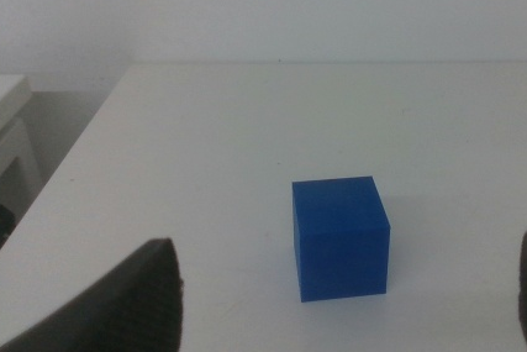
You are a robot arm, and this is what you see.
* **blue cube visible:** yes
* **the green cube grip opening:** no green cube in this image
